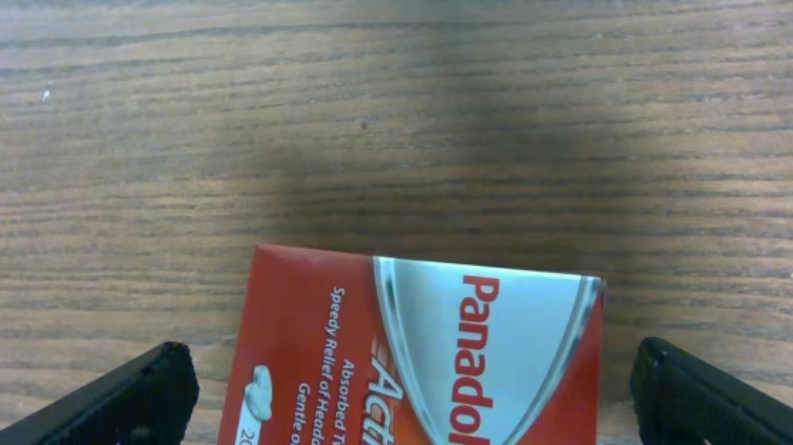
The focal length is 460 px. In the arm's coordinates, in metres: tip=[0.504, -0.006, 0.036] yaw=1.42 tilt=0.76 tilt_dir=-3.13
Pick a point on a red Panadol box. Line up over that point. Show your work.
Red Panadol box: at (409, 357)
Where the gripper would land: (398, 363)
Error right in the image: about 0.002 m
Error up in the image: about 0.000 m
Image right, in the arm's axes = (cos(yaw), sin(yaw)) = (cos(1.42), sin(1.42)) = (0.150, 0.989)
Image up, in the arm's axes = (-sin(yaw), cos(yaw)) = (-0.989, 0.150)
Move = error right * image right + error up * image up = 0.002 * (0.150, 0.989) + 0.000 * (-0.989, 0.150) = (0.000, 0.002) m
New position = tip + move = (0.504, -0.006) + (0.000, 0.002) = (0.504, -0.004) m
Length of the move = sqrt(0.000^2 + 0.002^2) = 0.002 m
Lined up before the move (within 0.02 m)? 0.002 < 0.02, so yes
